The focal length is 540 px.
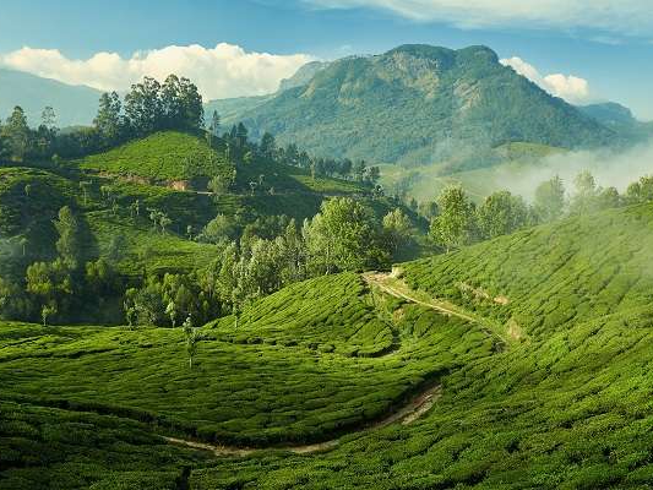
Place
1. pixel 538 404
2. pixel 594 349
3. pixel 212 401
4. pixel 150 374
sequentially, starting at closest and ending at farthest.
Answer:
pixel 538 404 → pixel 594 349 → pixel 212 401 → pixel 150 374

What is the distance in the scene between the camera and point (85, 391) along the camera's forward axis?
217 feet

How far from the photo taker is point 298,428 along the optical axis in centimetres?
5370

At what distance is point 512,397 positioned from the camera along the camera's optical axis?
167ft

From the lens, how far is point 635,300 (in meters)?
76.3

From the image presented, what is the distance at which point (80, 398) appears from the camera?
60832 millimetres

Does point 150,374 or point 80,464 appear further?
point 150,374

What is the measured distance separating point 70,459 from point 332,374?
40.6 meters

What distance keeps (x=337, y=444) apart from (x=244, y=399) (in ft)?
54.2

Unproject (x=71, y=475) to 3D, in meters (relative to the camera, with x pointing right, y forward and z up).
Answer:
(-16.86, 34.94, -15.29)

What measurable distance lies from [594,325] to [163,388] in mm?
51532

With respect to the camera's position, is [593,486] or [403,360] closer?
[593,486]

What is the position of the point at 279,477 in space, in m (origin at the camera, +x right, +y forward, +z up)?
(-3.25, 37.40, -16.05)

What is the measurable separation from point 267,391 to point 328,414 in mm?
12233

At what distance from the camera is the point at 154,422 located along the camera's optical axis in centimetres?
5487

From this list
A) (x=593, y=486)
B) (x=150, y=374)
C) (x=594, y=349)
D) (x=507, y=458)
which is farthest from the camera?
(x=150, y=374)

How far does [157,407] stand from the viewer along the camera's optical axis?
6041cm

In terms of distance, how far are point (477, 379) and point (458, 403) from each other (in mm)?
7466

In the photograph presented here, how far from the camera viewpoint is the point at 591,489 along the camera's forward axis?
83.6ft

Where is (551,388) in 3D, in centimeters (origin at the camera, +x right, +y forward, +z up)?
(1999, 4976, -1284)

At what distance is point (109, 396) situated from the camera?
2526 inches

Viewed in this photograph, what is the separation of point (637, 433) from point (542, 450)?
16.4ft

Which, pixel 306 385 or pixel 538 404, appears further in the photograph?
pixel 306 385
